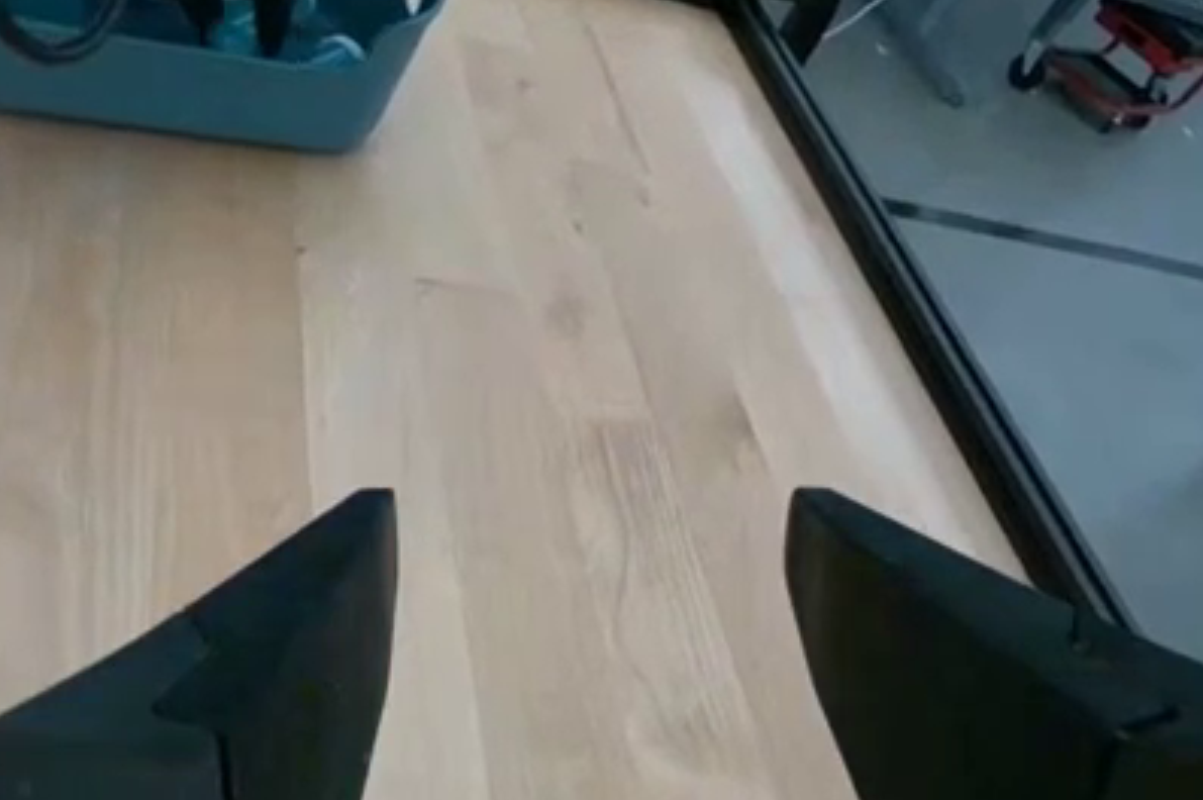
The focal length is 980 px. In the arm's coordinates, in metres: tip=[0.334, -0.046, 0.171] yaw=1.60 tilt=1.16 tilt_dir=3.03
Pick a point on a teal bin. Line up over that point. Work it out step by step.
Teal bin: at (165, 83)
Where the gripper would land: below the image
Error right in the image ≈ -0.100 m
Error up in the image ≈ 0.280 m
Image right, in the arm's axes = (cos(yaw), sin(yaw)) = (cos(1.60), sin(1.60)) = (-0.029, 1.000)
Image up, in the arm's axes = (-sin(yaw), cos(yaw)) = (-1.000, -0.029)
Move = error right × image right + error up × image up = -0.100 × (-0.029, 1.000) + 0.280 × (-1.000, -0.029) = (-0.277, -0.108) m
Target = tip + move = (0.334, -0.046) + (-0.277, -0.108) = (0.057, -0.154) m
Distance to move = √((-0.277)² + (-0.108)²) = 0.297 m
Lined up before moving (within 0.02 m)? 0.297 ≥ 0.02, so no
